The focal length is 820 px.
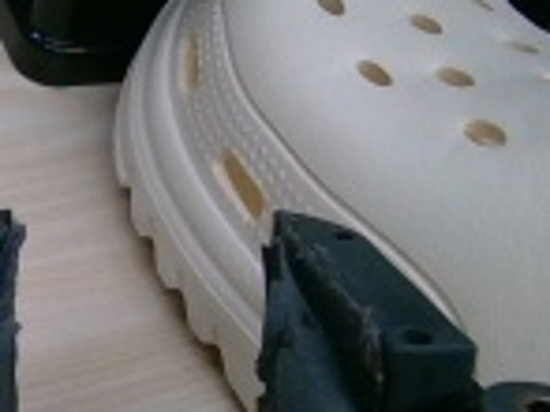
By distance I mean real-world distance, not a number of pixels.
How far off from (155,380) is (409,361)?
0.123m

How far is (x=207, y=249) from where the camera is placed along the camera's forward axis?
7.42 inches

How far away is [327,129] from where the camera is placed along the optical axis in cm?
17.7

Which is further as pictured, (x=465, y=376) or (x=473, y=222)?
(x=473, y=222)

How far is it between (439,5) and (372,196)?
0.063 metres

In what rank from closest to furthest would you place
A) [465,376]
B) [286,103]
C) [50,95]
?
[465,376], [286,103], [50,95]

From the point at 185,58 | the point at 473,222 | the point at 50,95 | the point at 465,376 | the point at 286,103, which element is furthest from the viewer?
the point at 50,95

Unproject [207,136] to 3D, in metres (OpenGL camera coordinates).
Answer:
(-0.016, 0.016, -0.193)

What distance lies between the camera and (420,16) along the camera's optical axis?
20.4 centimetres

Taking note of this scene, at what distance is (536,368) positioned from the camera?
0.149 m

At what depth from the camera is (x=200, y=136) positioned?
0.640 ft

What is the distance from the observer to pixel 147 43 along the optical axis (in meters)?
0.222

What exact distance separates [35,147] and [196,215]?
6.0 centimetres

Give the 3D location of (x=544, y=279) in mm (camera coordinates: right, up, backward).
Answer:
(44, -13, -152)

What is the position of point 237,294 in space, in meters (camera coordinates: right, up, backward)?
(-0.009, -0.020, -0.185)

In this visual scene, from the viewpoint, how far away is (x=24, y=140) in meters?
0.221

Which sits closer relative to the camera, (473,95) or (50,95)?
(473,95)

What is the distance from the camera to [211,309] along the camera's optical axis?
190 millimetres

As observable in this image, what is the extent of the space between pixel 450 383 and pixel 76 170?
6.37 inches

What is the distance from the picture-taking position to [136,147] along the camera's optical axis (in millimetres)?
206

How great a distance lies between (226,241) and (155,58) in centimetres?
5.8

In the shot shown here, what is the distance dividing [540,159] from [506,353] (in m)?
0.036

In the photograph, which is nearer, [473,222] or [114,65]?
[473,222]
